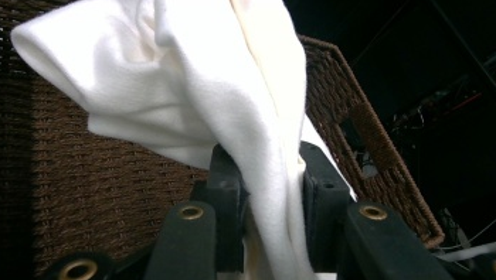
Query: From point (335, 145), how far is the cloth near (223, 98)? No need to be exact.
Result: 34 centimetres
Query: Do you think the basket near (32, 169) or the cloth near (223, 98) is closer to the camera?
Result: the cloth
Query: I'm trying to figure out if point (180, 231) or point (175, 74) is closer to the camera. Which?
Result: point (180, 231)
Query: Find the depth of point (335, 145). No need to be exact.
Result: 40 centimetres
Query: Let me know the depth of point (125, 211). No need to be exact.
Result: 27 centimetres
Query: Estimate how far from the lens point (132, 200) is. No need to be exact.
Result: 28 centimetres
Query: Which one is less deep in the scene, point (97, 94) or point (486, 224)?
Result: point (97, 94)
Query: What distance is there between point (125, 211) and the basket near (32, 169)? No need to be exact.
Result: 8 centimetres
